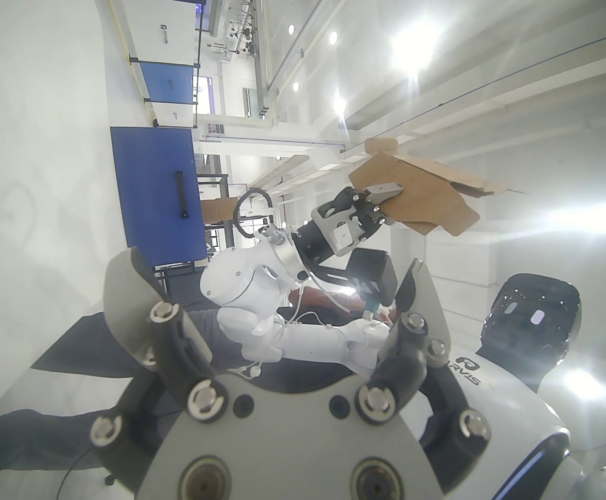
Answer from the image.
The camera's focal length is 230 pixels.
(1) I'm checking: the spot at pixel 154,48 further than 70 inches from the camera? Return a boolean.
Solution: true
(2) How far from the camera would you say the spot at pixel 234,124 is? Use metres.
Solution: approximately 5.820 metres
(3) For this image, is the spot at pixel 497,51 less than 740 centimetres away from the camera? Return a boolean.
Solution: true
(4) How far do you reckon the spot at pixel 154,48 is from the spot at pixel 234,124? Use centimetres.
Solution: approximately 260.0 centimetres
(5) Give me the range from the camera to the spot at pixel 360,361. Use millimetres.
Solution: approximately 561 millimetres
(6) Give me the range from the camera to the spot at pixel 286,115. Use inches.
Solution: approximately 254.2 inches
